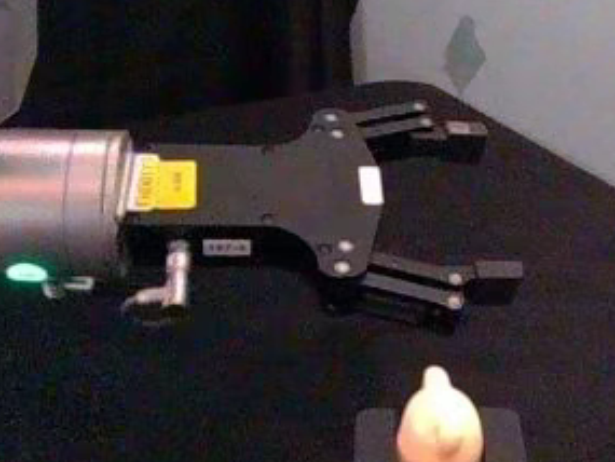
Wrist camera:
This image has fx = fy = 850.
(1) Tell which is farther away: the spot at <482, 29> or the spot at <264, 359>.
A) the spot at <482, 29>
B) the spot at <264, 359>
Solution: A
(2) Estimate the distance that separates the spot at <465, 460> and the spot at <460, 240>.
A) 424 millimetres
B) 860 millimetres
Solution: A
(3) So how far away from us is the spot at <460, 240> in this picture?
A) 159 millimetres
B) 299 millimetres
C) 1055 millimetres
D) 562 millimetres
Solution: D
